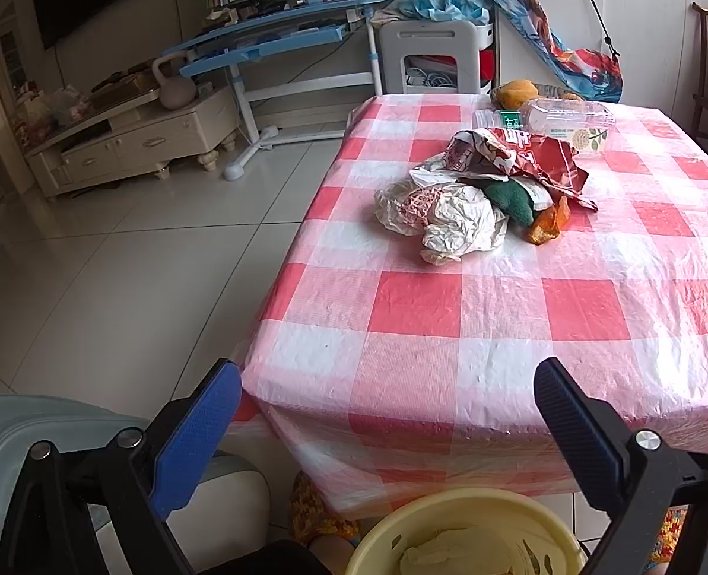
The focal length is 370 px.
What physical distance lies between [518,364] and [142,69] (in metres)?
1.785

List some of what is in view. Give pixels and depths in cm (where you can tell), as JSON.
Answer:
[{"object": "green wrapper", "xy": [513, 199], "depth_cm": 25.5}, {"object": "blue desk", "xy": [281, 39], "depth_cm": 85.7}, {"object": "pale chair seat", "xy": [2, 444]}, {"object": "red snack bag", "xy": [536, 155], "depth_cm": 29.1}, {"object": "yellow bin", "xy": [370, 562], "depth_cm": 28.1}, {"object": "orange scrap", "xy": [548, 223], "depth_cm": 23.9}]

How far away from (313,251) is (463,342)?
5.35 inches

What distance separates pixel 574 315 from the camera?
0.661 feet

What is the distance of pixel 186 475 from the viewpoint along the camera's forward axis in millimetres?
75

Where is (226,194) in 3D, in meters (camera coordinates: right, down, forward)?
(-0.486, -0.342, 1.291)

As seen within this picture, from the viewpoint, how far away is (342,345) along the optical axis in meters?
0.219

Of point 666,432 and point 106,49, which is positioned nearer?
point 666,432

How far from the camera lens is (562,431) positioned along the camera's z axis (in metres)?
0.085

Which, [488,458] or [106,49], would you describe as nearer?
[488,458]

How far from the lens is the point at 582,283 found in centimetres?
21.8

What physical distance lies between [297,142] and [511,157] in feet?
4.618

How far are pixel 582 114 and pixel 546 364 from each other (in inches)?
12.90

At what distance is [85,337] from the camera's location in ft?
2.959

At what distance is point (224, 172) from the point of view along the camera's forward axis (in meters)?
1.357

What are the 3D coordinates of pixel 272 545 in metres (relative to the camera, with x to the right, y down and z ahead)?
(-0.083, 0.249, 0.282)

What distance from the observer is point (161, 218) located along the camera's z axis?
1272mm

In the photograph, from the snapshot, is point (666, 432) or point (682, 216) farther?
point (682, 216)
